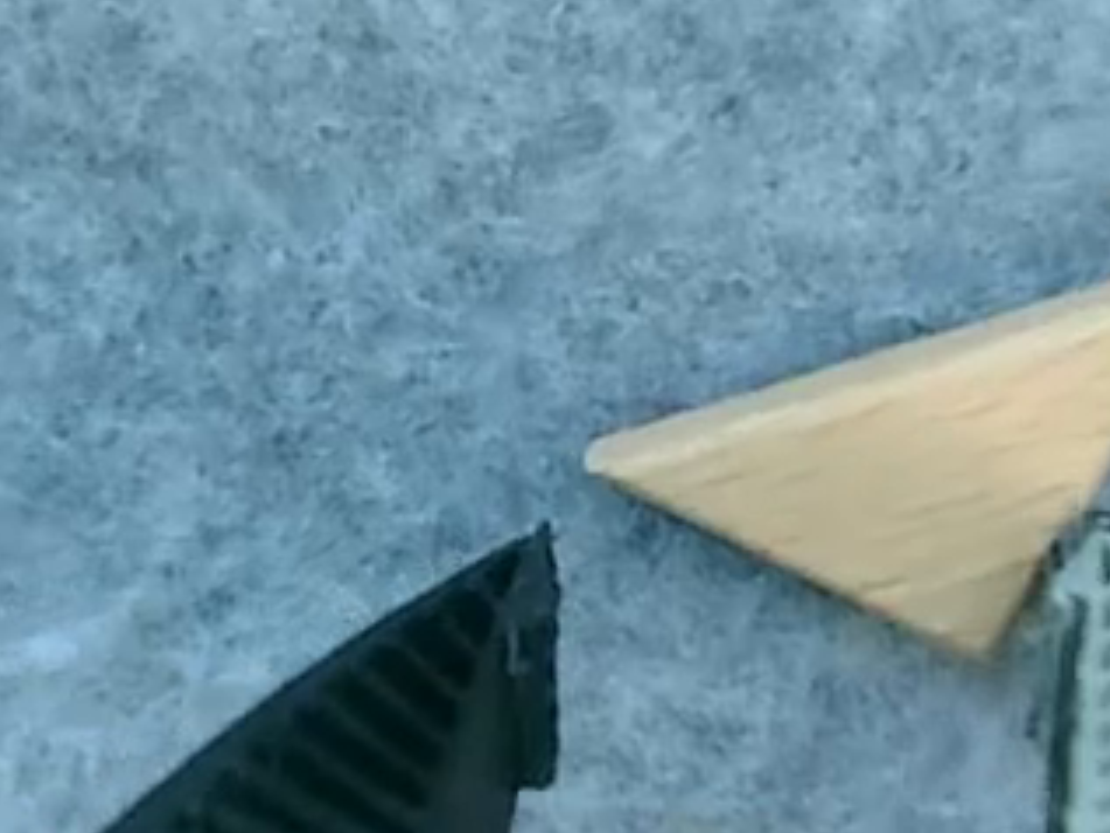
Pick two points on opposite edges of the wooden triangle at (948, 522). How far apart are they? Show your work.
Actual size ≈ 2.5 cm
Opposite edges: (895, 349), (988, 650)
Apparent size = √((988 - 895)² + (650 - 349)²) = 315 px
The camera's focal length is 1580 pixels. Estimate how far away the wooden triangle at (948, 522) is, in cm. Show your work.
Depth = focal length × actual size / apparent size = 1580 × 2.5 / 315 = 12.5 cm
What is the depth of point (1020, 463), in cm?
11.9
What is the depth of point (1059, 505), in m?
0.120
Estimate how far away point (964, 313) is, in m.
0.124
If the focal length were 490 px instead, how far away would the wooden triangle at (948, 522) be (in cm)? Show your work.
Depth = focal length × actual size / apparent size = 490 × 2.5 / 315 = 3.9 cm
